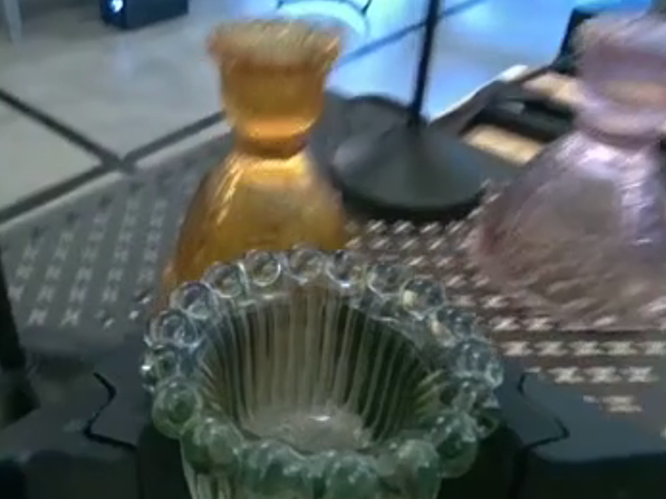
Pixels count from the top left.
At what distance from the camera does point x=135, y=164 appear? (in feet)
I'd say 7.5 ft.
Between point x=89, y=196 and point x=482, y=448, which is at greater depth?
point x=89, y=196
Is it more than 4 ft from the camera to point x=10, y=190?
yes
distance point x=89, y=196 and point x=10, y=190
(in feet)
About 6.9 ft apart.
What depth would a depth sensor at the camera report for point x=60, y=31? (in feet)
11.2 ft from the camera.
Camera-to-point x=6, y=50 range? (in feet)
10.2 ft, roughly.
